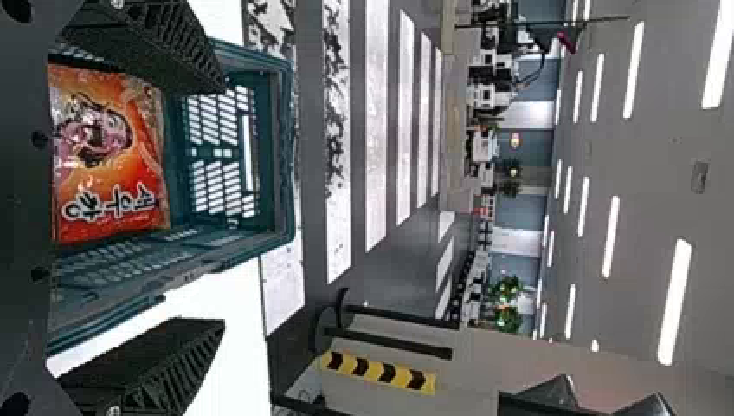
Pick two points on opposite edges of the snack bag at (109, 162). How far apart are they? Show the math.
Real size ≈ 15.2 cm
Endpoints: (106, 73), (112, 234)
Apparent size = √((112 - 106)² + (234 - 73)²) = 161 px
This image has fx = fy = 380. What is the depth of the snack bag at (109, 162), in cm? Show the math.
Distance from the camera = focal length × real size / apparent size = 380 × 15.2 / 161 = 35.9 cm
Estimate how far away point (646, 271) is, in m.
4.228
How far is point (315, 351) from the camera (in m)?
2.491
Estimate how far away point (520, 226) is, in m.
14.153
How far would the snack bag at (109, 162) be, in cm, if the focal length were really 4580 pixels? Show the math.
Distance from the camera = focal length × real size / apparent size = 4580 × 15.2 / 161 = 432.4 cm
